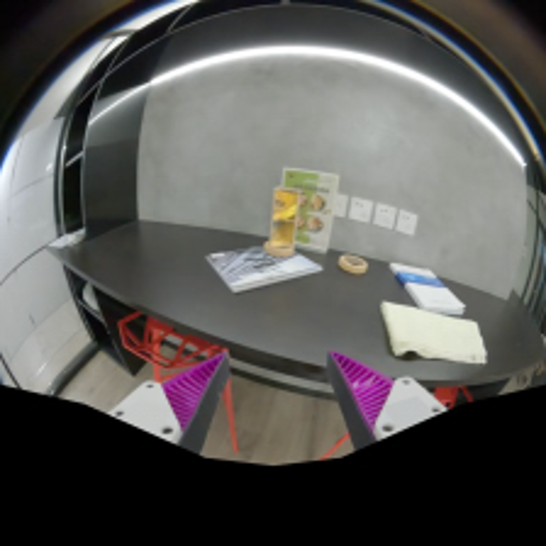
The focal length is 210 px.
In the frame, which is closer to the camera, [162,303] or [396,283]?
[162,303]

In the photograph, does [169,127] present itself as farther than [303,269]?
Yes

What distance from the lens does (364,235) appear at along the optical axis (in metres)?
0.801

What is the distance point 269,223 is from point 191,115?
2.263 ft

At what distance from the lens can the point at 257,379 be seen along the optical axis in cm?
131.4

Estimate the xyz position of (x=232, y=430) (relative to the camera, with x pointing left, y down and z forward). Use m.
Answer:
(0.198, 0.770, 0.812)

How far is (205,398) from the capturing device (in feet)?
0.306

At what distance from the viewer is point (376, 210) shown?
0.744 meters

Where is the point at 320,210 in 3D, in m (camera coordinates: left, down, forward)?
(-0.176, -0.230, 0.763)

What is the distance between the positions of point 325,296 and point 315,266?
149 mm

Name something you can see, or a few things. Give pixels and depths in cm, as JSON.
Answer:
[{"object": "dark table", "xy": [171, 259], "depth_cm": 65.4}, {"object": "folded cream towel", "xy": [432, 332], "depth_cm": 40.1}, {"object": "red crate", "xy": [147, 335], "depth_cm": 66.7}]

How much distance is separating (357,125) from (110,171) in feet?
3.965

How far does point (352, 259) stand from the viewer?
734mm

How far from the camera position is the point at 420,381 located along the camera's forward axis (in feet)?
0.973

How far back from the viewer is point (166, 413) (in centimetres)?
6.7

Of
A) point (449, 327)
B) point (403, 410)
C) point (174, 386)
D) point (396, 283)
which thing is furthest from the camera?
point (396, 283)

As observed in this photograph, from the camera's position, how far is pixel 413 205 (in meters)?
0.690

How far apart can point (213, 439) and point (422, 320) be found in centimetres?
119.4
